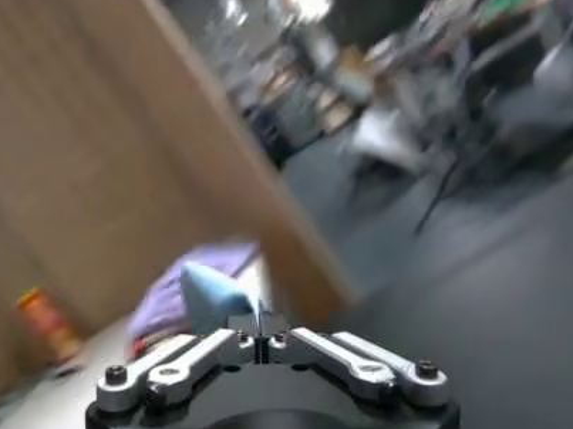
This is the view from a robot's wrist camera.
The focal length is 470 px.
Query: Find out if the spot at 104,242 is farther than 3 feet from the camera
[A] Yes
[B] No
Result: [A]
Query: What's the distance to the spot at 363,327 from the camera position?
[A] 1.9 feet
[B] 7.9 feet
[C] 0.9 feet
[D] 3.8 feet
Result: [A]
Query: Which object lies further away from the lens, the spot at 458,203 or the spot at 81,169?
[A] the spot at 458,203
[B] the spot at 81,169
Result: [A]
Query: I need the depth offset of the spot at 405,64 relative to the spot at 316,293, please.
[A] 2.6 feet
[B] 4.1 feet
[C] 6.4 feet
Result: [B]
Query: what depth is the spot at 249,93 at
[A] 22.9 feet
[B] 13.9 feet
Result: [A]
